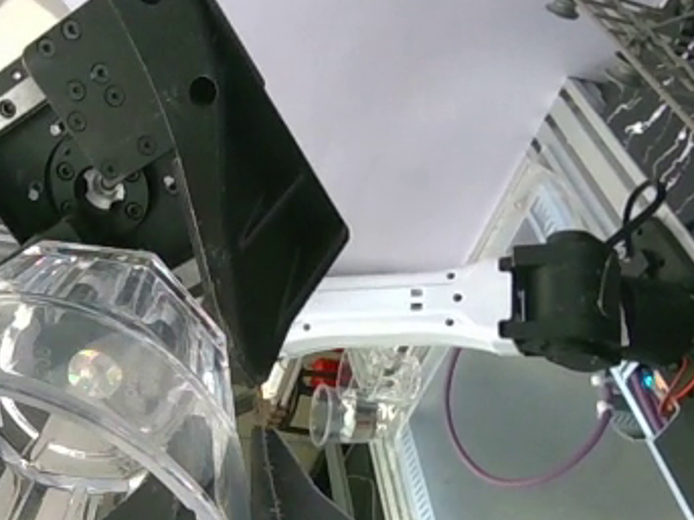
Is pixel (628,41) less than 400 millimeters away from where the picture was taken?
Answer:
no
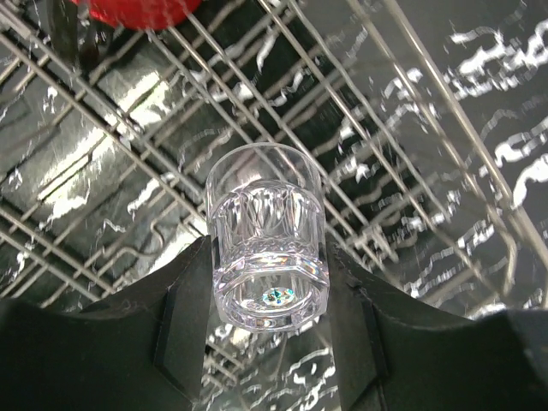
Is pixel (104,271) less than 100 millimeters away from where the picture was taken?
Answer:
no
